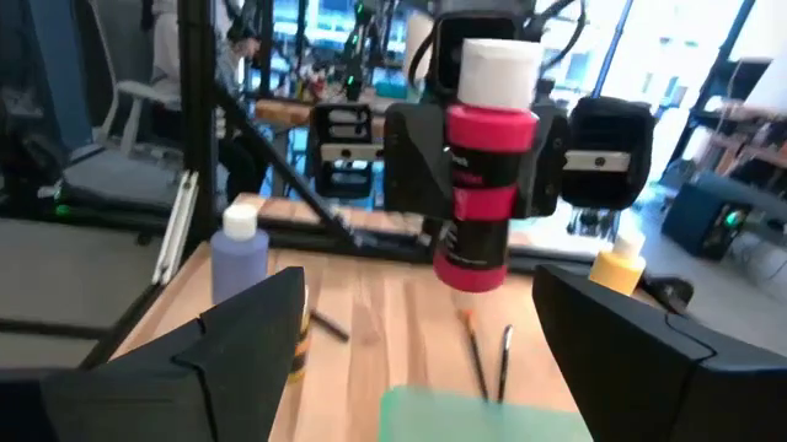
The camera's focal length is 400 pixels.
> Which side is the white cap at (501, 62) on compared to the purple bottle at (239, 241) in the image, right or left? Answer in JSON.
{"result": "right"}
> hey, in this photo is the purple bottle at (239, 241) on the left or right side of the yellow bottle at (619, 264)? Answer in JSON.
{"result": "left"}
> For grasp planning: is the width of the white cap at (501, 62) more than 0.04 metres? Answer in JSON.
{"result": false}
> When the white cap at (501, 62) is the comparison point, does the yellow bottle at (619, 264) sit farther from the camera or closer to it? Answer in JSON.
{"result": "farther"}
> camera-relative depth of the white cap at (501, 62) versus the purple bottle at (239, 241): closer or farther? Answer in JSON.
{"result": "closer"}
